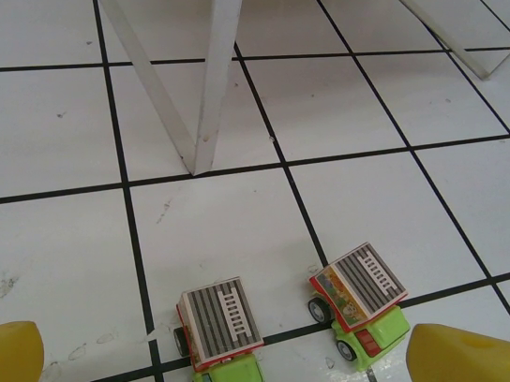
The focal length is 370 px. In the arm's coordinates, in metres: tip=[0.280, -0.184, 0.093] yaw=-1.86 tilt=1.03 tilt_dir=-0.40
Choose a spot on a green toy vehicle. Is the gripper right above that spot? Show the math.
Green toy vehicle: at (359, 292)
Spot straight below the gripper: (193, 375)
Offset right in the image ~ 0.070 m
Offset up in the image ~ 0.033 m
Image right, in the arm's axes = (cos(yaw), sin(yaw)) = (cos(-1.86), sin(-1.86)) = (-0.285, -0.958)
Image up, in the arm's axes = (-sin(yaw), cos(yaw)) = (0.958, -0.285)
Move = offset right * image right + offset up * image up = 0.070 * (-0.285, -0.958) + 0.033 * (0.958, -0.285) = (0.012, -0.076) m
Goal = tip + move = (0.280, -0.184) + (0.012, -0.076) = (0.292, -0.260) m
Distance to move = sqrt(0.012**2 + (-0.076)**2) = 0.077 m
Lined up (within 0.02 m)? 0.077 >= 0.02, so no
